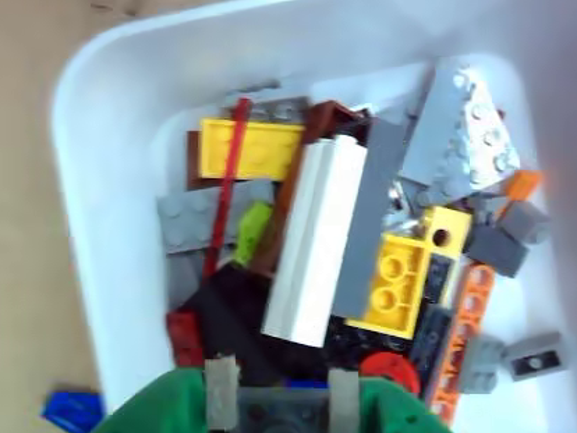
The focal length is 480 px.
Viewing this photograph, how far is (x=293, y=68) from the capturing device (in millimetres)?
213

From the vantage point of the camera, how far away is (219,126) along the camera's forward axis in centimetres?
21.3

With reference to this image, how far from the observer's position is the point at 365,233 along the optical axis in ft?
0.652

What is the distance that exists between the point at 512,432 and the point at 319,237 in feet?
0.463

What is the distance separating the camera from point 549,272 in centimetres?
23.2

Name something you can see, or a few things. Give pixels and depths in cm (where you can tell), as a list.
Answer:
- orange beam (470, 322): 22.2 cm
- white bin (109, 80)
- yellow brick (403, 280): 21.0 cm
- long white brick (315, 238): 18.6 cm

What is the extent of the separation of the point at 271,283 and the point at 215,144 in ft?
0.215

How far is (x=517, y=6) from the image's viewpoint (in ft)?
0.657

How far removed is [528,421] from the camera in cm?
23.2

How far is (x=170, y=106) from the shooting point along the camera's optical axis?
0.217 metres

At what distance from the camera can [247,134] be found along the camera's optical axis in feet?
0.704

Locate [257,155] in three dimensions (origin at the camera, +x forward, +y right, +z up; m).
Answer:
(0.215, -0.014, 0.027)

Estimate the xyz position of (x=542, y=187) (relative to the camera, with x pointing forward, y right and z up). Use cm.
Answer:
(23.4, 11.4, 1.3)

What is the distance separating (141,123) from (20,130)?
0.206 feet

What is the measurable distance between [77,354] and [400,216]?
0.163 meters
